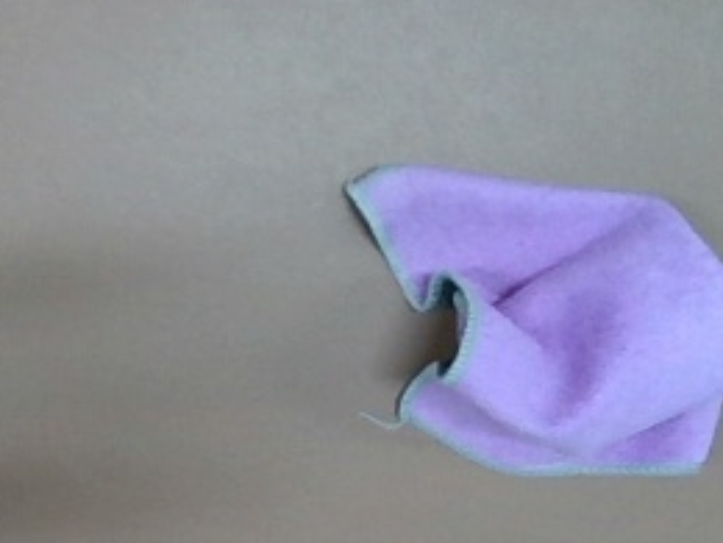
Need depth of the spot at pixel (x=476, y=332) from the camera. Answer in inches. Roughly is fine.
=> 19 inches
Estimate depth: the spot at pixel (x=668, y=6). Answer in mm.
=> 521 millimeters
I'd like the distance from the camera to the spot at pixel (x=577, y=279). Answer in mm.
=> 502 millimeters
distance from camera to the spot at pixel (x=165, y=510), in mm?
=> 501 millimeters
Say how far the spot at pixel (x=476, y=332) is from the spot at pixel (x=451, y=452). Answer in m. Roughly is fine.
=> 0.07 meters
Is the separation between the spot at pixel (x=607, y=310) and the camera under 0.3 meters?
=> no
